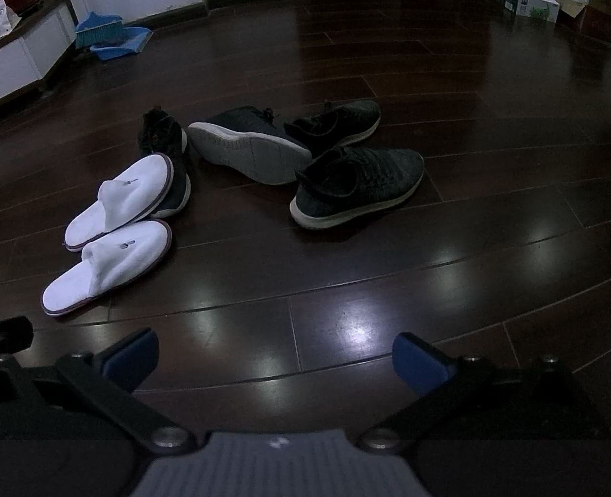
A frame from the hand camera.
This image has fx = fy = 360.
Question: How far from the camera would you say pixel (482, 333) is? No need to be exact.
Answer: about 18 in

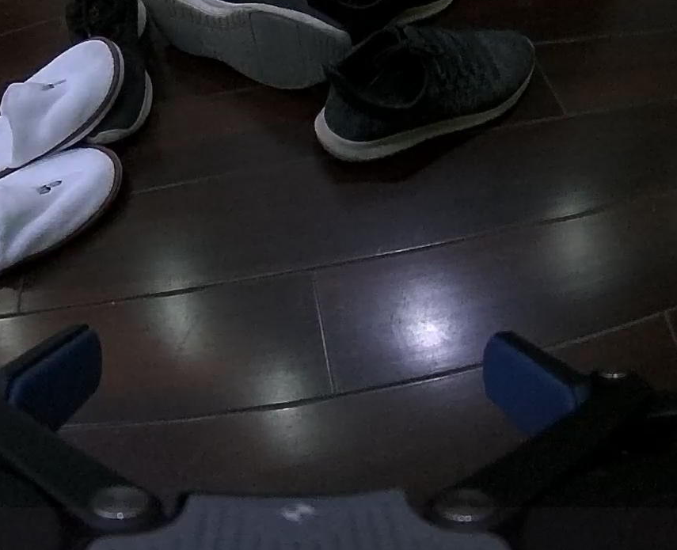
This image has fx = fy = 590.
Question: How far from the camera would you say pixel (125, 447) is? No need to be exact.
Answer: about 18 in

